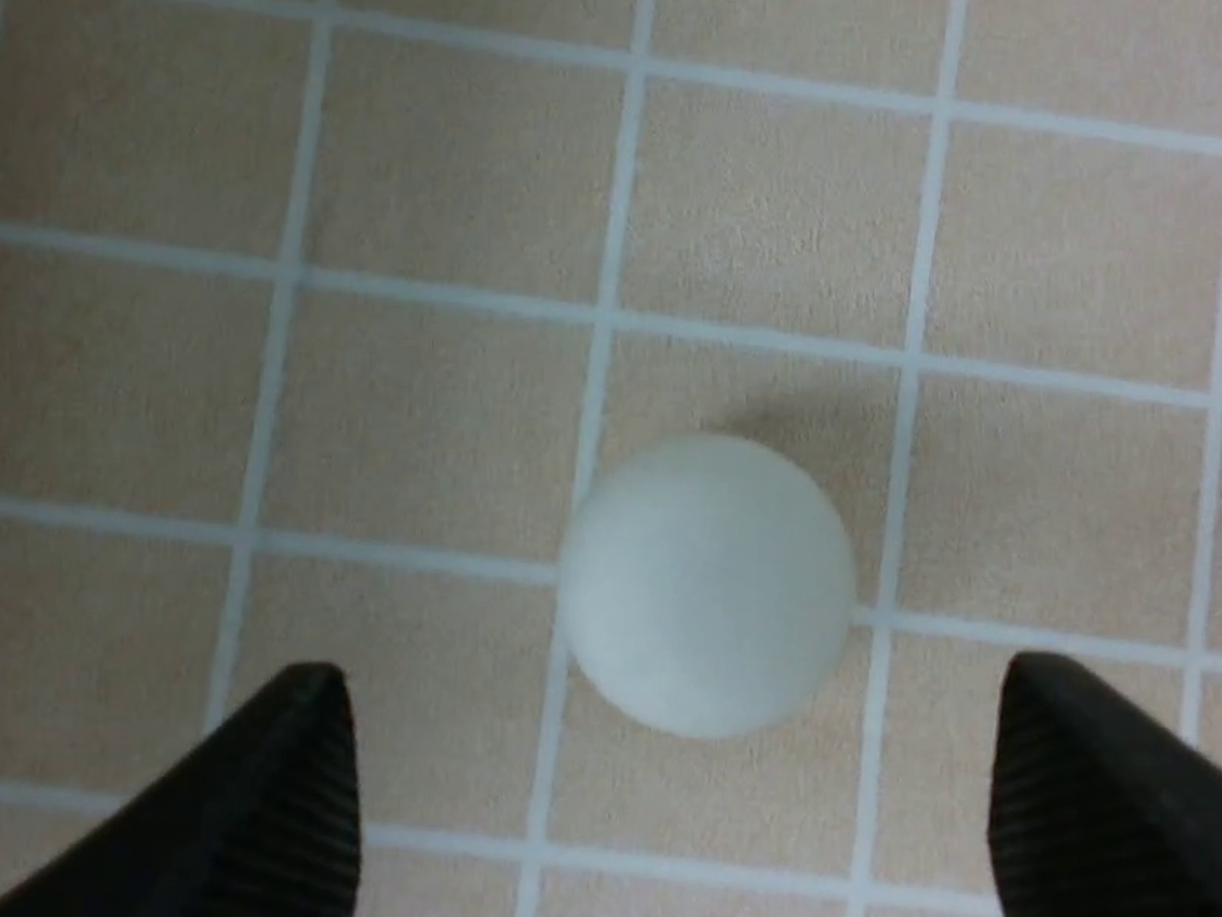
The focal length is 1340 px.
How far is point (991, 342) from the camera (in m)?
0.204
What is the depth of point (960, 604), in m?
0.200
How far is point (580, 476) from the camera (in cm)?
19.7
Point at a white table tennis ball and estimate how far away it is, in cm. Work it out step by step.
Position in the image: (704, 579)
Edge pixels: (706, 435), (706, 737)
Apparent span = 737 - 435 = 302 px
True span ≈ 3.8 cm
Distance = focal length * true span / apparent span = 1340 * 3.8 / 302 = 16.9 cm
